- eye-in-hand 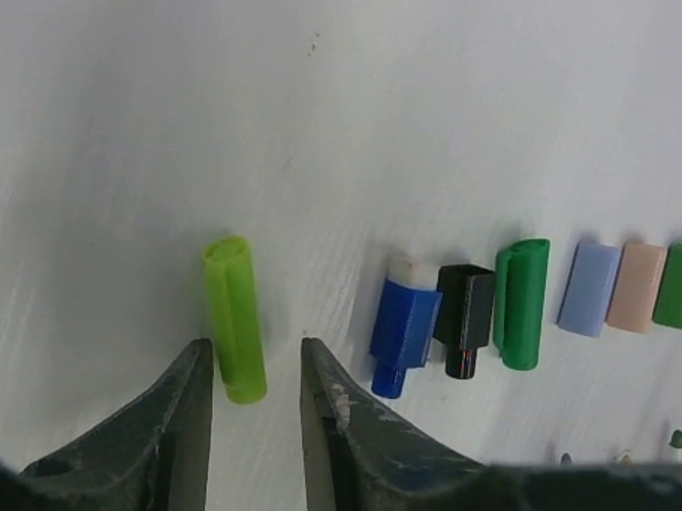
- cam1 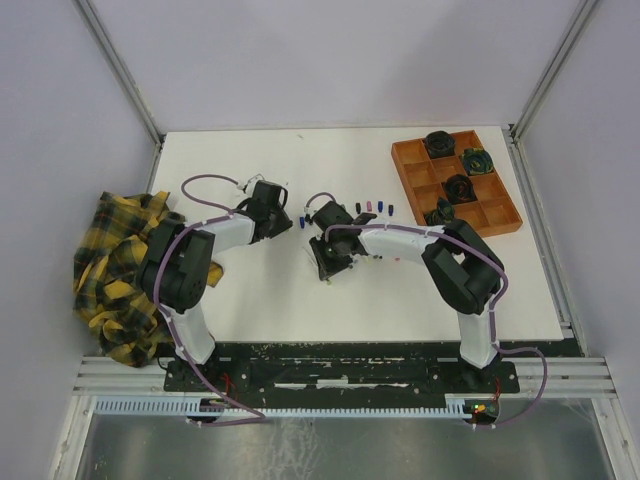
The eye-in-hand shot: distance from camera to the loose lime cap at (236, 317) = 14.1 cm
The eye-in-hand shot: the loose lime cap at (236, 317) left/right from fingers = Left 0.4 cm
